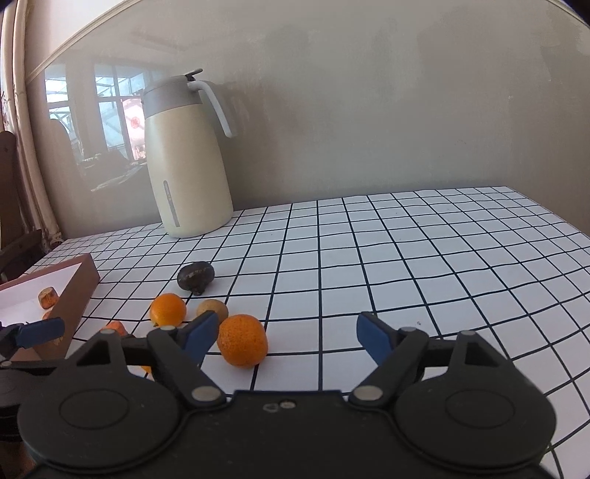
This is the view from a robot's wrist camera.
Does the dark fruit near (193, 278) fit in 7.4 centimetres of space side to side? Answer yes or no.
yes
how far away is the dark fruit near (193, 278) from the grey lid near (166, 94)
roughly 28.9 centimetres
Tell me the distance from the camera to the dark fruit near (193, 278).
roughly 27.0 centimetres
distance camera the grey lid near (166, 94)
roughly 33.9 centimetres
